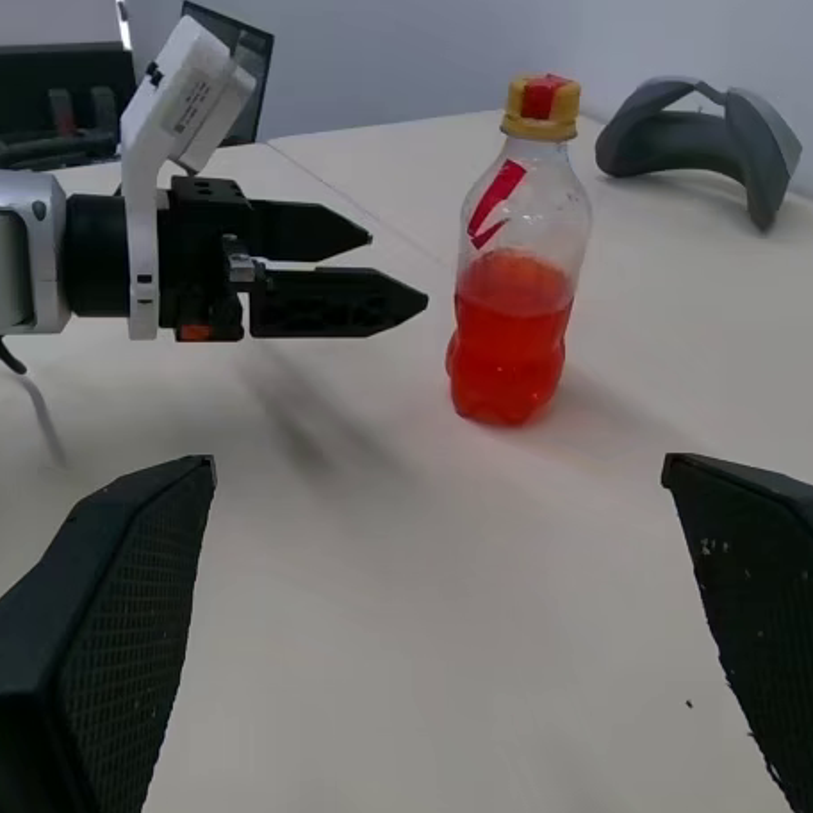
- Along its longest axis, how long is the bottle? Tell me briefly.
- Probably 15.9 cm.
- Width across the bottle, please. Tell me briefly.
- Close to 5.5 cm.
- How far into the scene is the bottle, counting from the camera? Tell me briefly.
- Around 30.0 cm.
